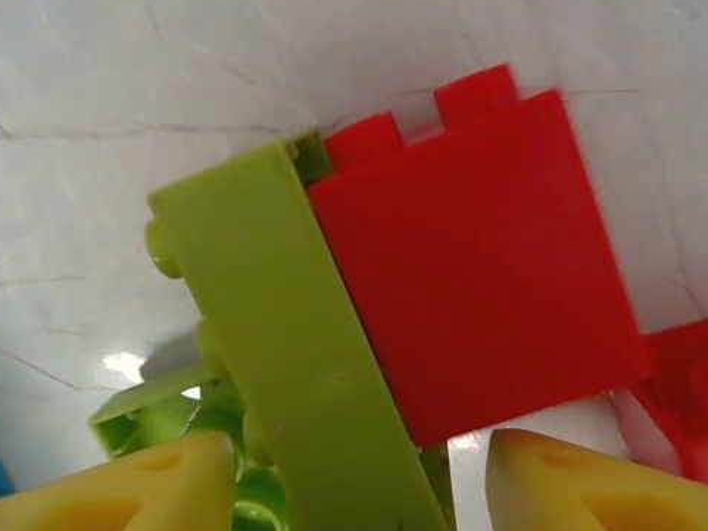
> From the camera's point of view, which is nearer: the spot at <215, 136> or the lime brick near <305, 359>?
lime brick near <305, 359>
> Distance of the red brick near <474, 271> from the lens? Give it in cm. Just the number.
7.1
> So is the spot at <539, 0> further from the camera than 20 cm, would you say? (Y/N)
N
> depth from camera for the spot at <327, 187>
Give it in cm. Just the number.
7.0
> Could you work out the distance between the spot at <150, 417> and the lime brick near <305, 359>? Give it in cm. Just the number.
4.5
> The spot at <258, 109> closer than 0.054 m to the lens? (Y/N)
N
